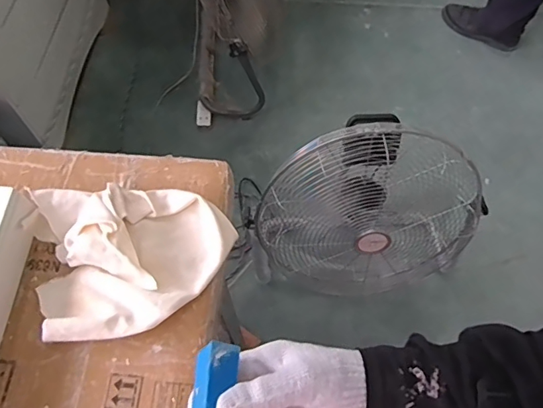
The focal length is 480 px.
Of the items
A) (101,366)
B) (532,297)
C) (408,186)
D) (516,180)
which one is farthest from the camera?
(516,180)

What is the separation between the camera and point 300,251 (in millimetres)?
1211

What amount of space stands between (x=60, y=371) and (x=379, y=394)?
313 mm

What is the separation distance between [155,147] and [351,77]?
685 mm

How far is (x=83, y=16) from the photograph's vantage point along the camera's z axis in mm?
1502

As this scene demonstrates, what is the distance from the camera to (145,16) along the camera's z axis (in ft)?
5.205

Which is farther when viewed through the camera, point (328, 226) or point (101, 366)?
point (328, 226)

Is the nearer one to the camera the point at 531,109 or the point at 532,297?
the point at 532,297

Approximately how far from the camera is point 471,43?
1622mm

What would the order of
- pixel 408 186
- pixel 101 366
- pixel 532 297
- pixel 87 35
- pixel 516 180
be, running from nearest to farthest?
pixel 101 366
pixel 408 186
pixel 532 297
pixel 516 180
pixel 87 35

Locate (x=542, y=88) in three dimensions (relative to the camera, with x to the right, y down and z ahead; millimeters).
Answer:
(883, -376, 1558)

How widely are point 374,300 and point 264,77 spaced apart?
0.837m

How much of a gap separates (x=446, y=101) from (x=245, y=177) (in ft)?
2.222

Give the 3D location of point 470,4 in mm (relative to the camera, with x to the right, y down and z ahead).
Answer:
(712, -715, 1713)

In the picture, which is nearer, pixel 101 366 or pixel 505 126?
pixel 101 366

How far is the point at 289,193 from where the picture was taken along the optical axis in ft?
3.609

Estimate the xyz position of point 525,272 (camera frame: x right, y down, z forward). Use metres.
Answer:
(0.677, 0.183, 1.276)

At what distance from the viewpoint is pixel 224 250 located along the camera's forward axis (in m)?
0.515

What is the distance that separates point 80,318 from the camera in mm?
469

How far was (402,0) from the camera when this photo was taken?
1.739m

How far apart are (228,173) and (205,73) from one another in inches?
42.09

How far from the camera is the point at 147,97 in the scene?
60.20 inches

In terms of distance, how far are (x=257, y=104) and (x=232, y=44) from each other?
0.886ft
